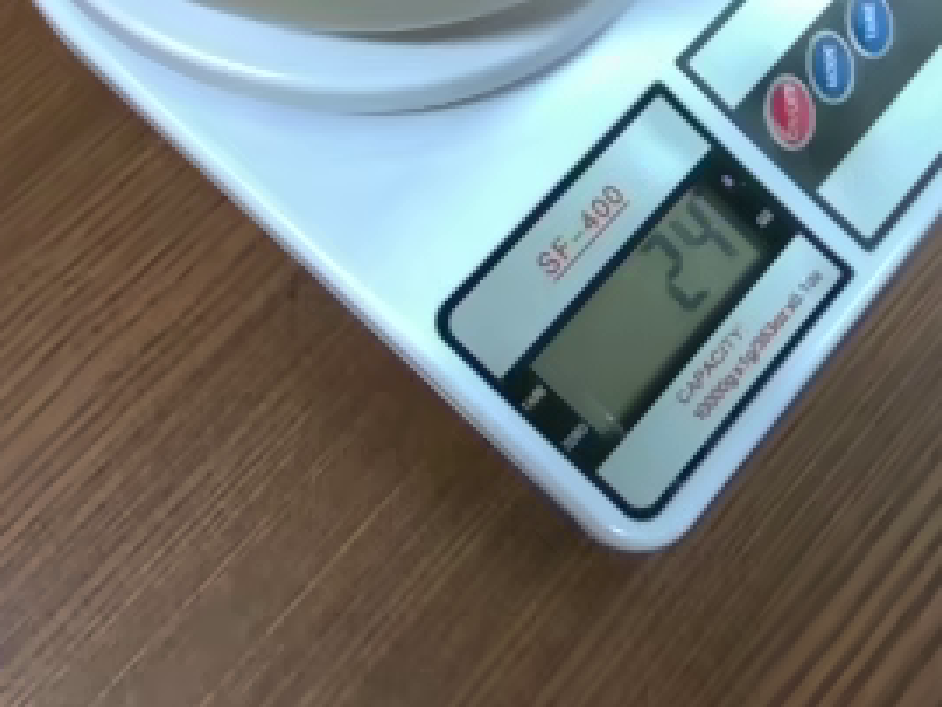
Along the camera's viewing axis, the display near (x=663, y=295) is 22.1 cm out.
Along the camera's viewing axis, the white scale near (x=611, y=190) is 22.3 cm out.
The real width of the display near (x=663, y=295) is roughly 2.0 cm.
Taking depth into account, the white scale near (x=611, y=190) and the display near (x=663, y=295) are 2.3 cm apart.
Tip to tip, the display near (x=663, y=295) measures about 5.0 cm.
